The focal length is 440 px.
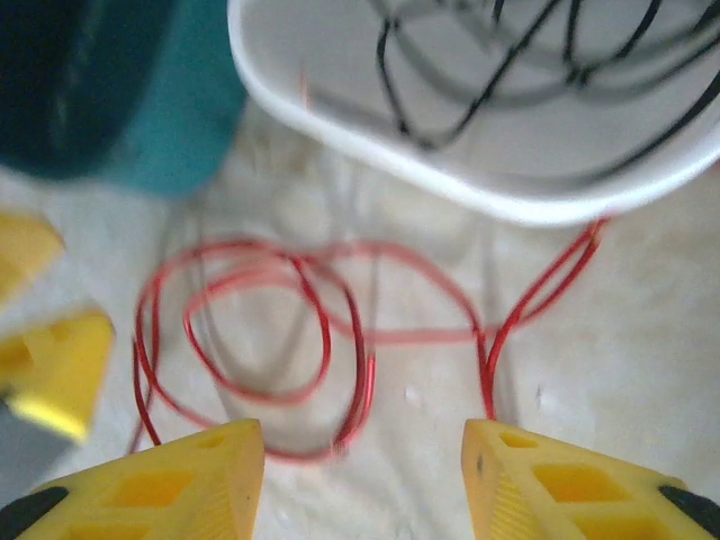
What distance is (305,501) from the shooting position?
191mm

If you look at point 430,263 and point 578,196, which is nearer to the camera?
point 578,196

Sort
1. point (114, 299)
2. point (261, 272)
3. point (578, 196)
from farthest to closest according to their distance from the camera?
point (114, 299), point (261, 272), point (578, 196)

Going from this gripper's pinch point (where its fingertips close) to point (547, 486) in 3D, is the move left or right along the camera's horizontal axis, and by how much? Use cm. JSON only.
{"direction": "right", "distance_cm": 2.9}

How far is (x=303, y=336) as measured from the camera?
7.91 inches

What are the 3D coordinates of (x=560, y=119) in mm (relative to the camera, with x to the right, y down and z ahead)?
(78, -60, 170)

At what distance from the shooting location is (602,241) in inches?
6.41

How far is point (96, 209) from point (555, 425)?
263 mm

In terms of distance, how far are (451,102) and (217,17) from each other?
101mm

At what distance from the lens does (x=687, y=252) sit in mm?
153

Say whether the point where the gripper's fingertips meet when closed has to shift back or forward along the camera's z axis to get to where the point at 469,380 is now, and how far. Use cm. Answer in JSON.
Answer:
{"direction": "forward", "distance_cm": 8.0}

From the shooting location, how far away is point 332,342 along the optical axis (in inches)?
7.70

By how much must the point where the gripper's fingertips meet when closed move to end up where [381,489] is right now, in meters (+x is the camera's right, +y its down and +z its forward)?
(0.008, 0.053, 0.087)

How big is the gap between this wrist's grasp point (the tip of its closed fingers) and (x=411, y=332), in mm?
94

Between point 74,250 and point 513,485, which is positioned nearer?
point 513,485

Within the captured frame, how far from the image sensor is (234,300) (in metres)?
0.22

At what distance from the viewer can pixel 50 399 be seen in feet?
0.40

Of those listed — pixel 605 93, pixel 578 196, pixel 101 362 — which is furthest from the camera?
pixel 605 93

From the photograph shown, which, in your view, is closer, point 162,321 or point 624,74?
point 624,74

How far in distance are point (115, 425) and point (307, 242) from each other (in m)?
0.14

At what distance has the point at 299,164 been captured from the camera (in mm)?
212

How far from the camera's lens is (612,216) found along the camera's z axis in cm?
16.3

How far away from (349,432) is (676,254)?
14.2 centimetres

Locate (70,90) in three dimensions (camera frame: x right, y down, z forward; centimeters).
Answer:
(-17.9, -11.4, 27.0)

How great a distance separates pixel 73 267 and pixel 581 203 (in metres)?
0.27

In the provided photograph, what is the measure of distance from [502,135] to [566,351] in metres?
0.09

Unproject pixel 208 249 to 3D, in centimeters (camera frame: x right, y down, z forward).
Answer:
(-7.7, -1.3, 22.5)
